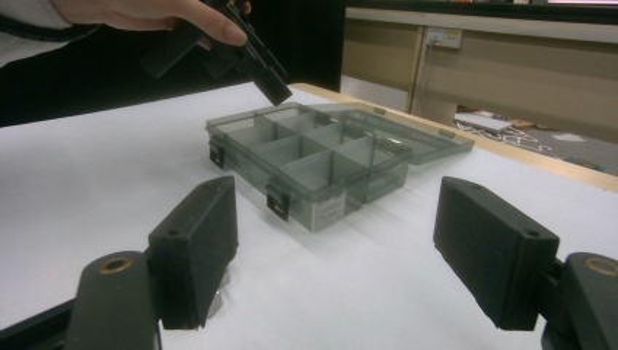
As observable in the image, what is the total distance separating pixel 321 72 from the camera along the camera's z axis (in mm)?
1516

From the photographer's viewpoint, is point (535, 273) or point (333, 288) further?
point (333, 288)

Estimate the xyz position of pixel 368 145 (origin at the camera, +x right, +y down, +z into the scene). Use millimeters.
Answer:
(63, -32, 336)

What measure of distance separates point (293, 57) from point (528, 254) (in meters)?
1.448

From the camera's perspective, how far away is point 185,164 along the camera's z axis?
0.357 metres

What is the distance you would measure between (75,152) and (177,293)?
0.398 meters

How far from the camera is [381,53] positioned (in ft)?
5.993

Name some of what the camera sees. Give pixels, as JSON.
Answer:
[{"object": "nut", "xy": [216, 306]}]

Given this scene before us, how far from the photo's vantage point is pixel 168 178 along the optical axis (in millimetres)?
329

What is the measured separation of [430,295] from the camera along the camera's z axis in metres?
0.210

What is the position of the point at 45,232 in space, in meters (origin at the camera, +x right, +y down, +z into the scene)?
(-0.212, 0.046, 0.254)

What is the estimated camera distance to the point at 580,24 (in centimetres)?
117.9

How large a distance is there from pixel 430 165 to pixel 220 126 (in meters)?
0.244

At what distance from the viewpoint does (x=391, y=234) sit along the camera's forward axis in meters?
0.262

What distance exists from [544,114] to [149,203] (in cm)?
164.8

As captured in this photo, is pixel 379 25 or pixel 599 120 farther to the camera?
pixel 379 25

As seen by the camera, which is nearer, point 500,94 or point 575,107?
point 575,107

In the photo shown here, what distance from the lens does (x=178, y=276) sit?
0.066 meters
